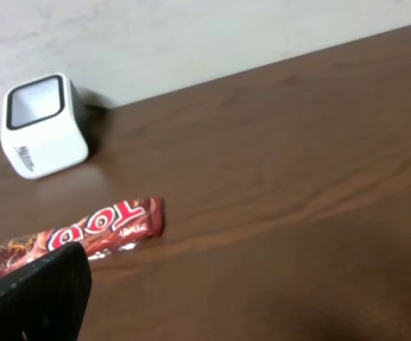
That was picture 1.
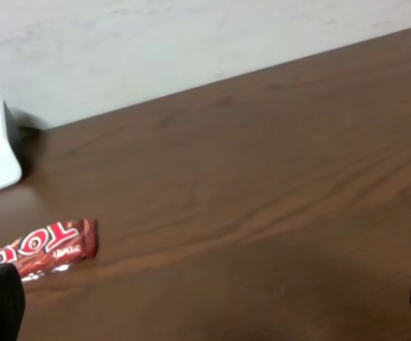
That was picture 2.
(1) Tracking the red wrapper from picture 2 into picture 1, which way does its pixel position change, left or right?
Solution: right
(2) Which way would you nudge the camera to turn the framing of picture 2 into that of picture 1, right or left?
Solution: left
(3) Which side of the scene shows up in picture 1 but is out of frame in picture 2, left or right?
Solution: left
